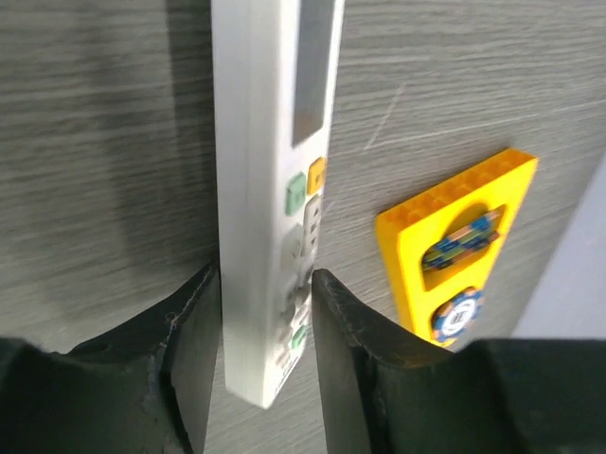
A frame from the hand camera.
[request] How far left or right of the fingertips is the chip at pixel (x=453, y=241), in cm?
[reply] 9.0 centimetres to the right
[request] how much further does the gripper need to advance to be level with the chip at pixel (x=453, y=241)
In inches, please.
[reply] about 1.5 inches
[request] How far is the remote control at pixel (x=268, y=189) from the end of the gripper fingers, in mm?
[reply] about 50 millimetres
